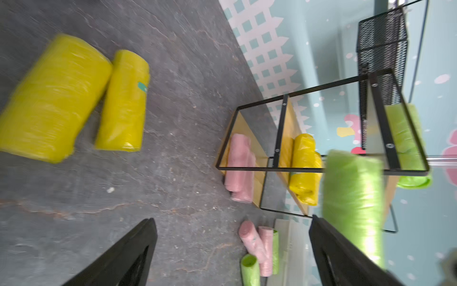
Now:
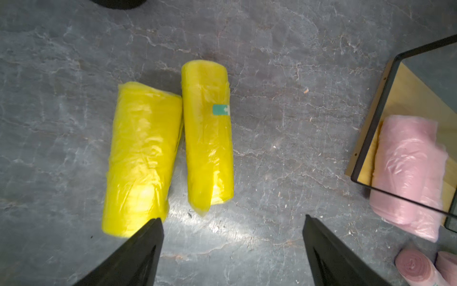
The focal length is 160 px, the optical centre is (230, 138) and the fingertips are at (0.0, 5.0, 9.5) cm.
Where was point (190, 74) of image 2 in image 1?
[124, 56]
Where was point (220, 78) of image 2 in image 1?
[145, 69]
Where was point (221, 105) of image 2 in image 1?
[143, 84]
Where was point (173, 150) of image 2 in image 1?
[95, 99]
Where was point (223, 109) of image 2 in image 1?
[144, 88]
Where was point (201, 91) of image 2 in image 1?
[130, 69]
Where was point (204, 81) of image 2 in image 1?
[134, 65]
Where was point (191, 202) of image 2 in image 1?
[102, 144]
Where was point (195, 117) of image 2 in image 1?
[122, 82]
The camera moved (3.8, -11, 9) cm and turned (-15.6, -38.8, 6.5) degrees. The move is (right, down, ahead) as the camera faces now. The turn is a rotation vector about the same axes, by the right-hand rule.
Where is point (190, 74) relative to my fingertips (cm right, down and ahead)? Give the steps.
Match in image 1: (124, 56)
Lens distortion: small, but non-square pixels can throw off triangulation
Depth by eye ≈ 15.4 cm
Right of the camera ≈ -3.9 cm
Down from the camera ≈ -5.8 cm
Offset = (right, down, depth) − fingertips = (-3.9, -5.8, 15.4) − (0.0, 5.0, 9.5) = (-3.9, -10.8, 5.9) cm
If I closed now, would that point be between the fingertips? no
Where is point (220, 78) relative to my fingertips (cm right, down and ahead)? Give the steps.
Match in image 1: (145, 69)
Lens distortion: small, but non-square pixels can throw off triangulation
Depth by eye ≈ 16.2 cm
Right of the camera ≈ -1.0 cm
Down from the camera ≈ -5.7 cm
Offset = (right, down, depth) − fingertips = (-1.0, -5.7, 16.2) − (0.0, 5.0, 9.5) = (-1.0, -10.7, 6.7) cm
If I closed now, would that point be between the fingertips? no
